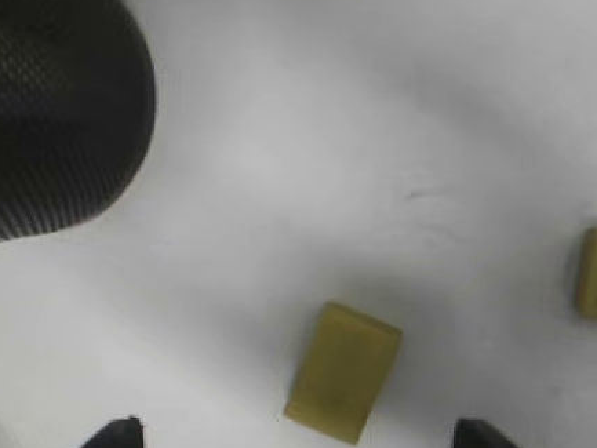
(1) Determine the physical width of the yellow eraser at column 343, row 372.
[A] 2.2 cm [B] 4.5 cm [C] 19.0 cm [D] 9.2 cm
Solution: [A] 2.2 cm
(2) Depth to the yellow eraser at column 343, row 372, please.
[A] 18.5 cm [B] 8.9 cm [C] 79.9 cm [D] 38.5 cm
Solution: [A] 18.5 cm
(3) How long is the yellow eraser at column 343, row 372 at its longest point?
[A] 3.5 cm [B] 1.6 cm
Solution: [A] 3.5 cm
